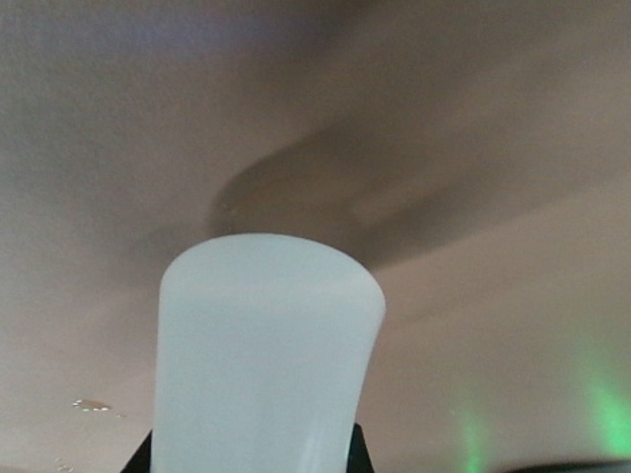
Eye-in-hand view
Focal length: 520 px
Of the spot at <336, 90> and the spot at <538, 175>, the one sitting further away is the spot at <538, 175>.
Along the camera's viewing axis, the spot at <98, 364> is 26.0 centimeters out.
The z-distance from the camera to the spot at <603, 453> is 46.8 centimeters.
The depth of the spot at <143, 380> is 28.0 centimeters.
The photo places the spot at <427, 472> at a depth of 51.7 centimeters.
